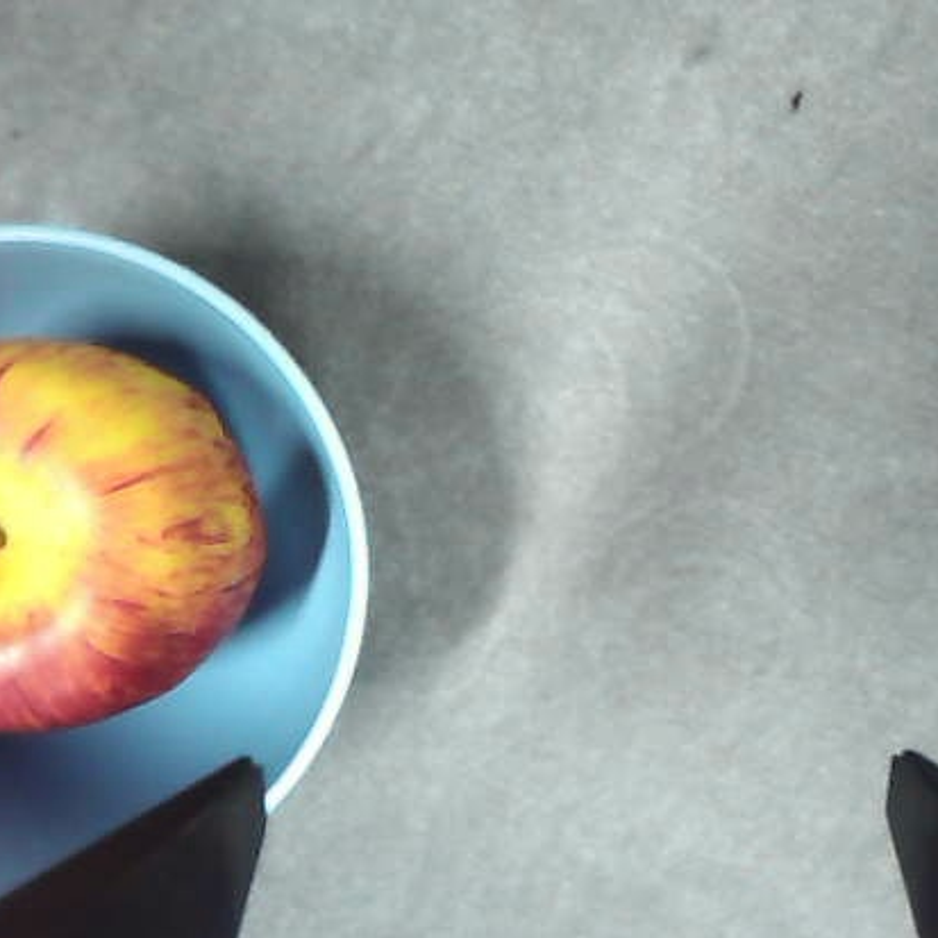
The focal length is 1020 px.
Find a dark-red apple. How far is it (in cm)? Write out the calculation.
Location: (37, 532)
Endpoints: (48, 341), (48, 730)
Span in pixels = 730 − 341 = 389 px
Physical span ≈ 6.7 cm
Distance from the camera = focal length × physical span / span in pixels = 1020 × 6.7 / 389 = 17.6 cm
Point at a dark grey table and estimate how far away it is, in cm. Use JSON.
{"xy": [852, 341], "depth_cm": 23.5}
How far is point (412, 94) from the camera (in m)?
0.233
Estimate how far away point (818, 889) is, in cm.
23.7
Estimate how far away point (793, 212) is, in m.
0.234
